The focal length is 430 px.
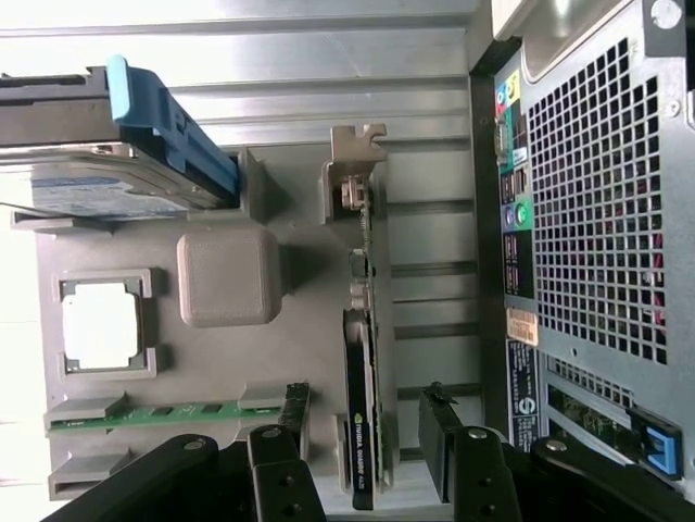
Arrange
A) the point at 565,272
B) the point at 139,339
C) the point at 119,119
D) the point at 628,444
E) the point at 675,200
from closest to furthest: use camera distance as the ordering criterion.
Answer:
the point at 119,119 < the point at 675,200 < the point at 628,444 < the point at 565,272 < the point at 139,339

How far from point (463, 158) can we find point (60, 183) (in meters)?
0.22

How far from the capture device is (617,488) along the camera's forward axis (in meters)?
0.08

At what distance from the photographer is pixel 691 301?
124 mm

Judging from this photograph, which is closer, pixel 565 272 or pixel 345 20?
pixel 565 272

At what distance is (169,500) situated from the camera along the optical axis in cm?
8.4

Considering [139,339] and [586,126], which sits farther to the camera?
[139,339]

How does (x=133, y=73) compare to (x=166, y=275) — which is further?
(x=166, y=275)

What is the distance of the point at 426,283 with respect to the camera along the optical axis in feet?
0.90

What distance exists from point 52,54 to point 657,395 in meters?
0.36

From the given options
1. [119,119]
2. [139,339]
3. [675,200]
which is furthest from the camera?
[139,339]

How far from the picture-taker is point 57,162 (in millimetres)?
125

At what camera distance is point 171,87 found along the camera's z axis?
0.27 meters

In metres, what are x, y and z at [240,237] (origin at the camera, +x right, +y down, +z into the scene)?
(-0.031, -0.008, 0.127)

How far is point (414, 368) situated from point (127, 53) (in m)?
0.27

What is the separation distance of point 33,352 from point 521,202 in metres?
0.31

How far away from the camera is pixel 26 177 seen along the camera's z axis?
5.52 inches

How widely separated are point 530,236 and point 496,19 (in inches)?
4.42

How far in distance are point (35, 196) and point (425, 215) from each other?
0.671 ft

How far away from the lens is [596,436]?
19.1cm

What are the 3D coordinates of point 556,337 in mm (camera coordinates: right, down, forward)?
(100, 34, 202)

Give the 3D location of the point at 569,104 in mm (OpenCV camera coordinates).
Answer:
(95, -69, 181)

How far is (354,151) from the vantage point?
147 millimetres
